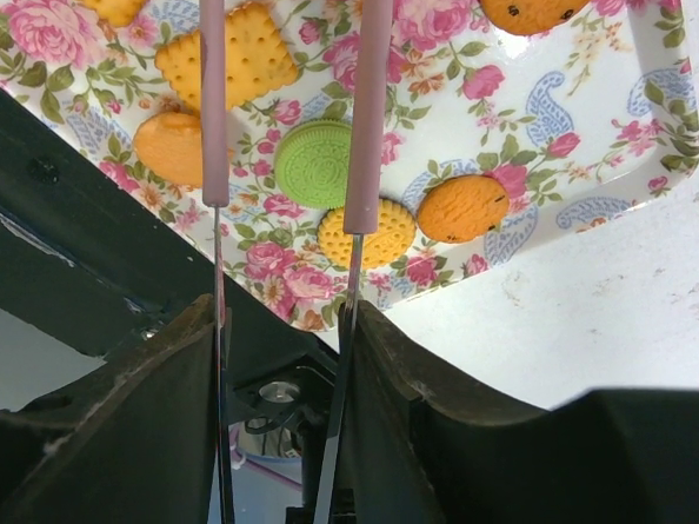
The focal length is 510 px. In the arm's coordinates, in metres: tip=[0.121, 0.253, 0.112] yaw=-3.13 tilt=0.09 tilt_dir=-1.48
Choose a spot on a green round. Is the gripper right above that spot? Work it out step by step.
Green round: at (315, 146)
Where the gripper would land: (286, 127)
Error right in the image ≈ 0.012 m
Error up in the image ≈ -0.006 m
Image right, in the arm's axes = (cos(yaw), sin(yaw)) = (cos(-3.13), sin(-3.13)) = (-1.000, -0.012)
Image up, in the arm's axes = (-sin(yaw), cos(yaw)) = (0.012, -1.000)
Move = error right * image right + error up * image up = 0.012 * (-1.000, -0.012) + (-0.006) * (0.012, -1.000) = (-0.012, 0.006) m
Target = tip + move = (0.121, 0.253) + (-0.012, 0.006) = (0.109, 0.259) m
Length of the move = sqrt((-0.012)^2 + 0.006^2) = 0.013 m
Lined up (within 0.02 m)? 0.013 < 0.02, so yes
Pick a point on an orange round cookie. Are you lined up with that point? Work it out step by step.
Orange round cookie: at (464, 206)
Where the gripper would land: (286, 127)
Error right in the image ≈ 0.084 m
Error up in the image ≈ -0.040 m
Image right, in the arm's axes = (cos(yaw), sin(yaw)) = (cos(-3.13), sin(-3.13)) = (-1.000, -0.012)
Image up, in the arm's axes = (-sin(yaw), cos(yaw)) = (0.012, -1.000)
Move = error right * image right + error up * image up = 0.084 * (-1.000, -0.012) + (-0.040) * (0.012, -1.000) = (-0.084, 0.039) m
Target = tip + move = (0.121, 0.253) + (-0.084, 0.039) = (0.037, 0.292) m
Length of the move = sqrt((-0.084)^2 + 0.039^2) = 0.093 m
Lined up (within 0.02 m)? 0.093 >= 0.02, so no
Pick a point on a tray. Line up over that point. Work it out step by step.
Tray: at (554, 111)
Where the gripper would land: (286, 127)
Error right in the image ≈ 0.113 m
Error up in the image ≈ 0.007 m
Image right, in the arm's axes = (cos(yaw), sin(yaw)) = (cos(-3.13), sin(-3.13)) = (-1.000, -0.012)
Image up, in the arm's axes = (-sin(yaw), cos(yaw)) = (0.012, -1.000)
Move = error right * image right + error up * image up = 0.113 * (-1.000, -0.012) + 0.007 * (0.012, -1.000) = (-0.113, -0.008) m
Target = tip + move = (0.121, 0.253) + (-0.113, -0.008) = (0.008, 0.245) m
Length of the move = sqrt((-0.113)^2 + (-0.008)^2) = 0.113 m
Lined up before moving (within 0.02 m)? 0.113 >= 0.02, so no
